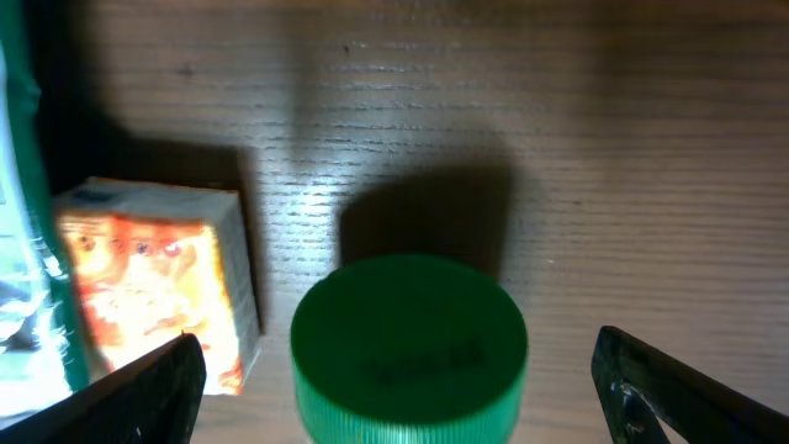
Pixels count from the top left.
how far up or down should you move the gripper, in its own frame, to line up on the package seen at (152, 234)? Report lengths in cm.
up by 2.2 centimetres
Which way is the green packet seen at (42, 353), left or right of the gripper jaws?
left
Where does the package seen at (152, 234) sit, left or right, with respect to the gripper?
left
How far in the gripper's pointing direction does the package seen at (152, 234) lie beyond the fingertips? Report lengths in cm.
2.6 centimetres
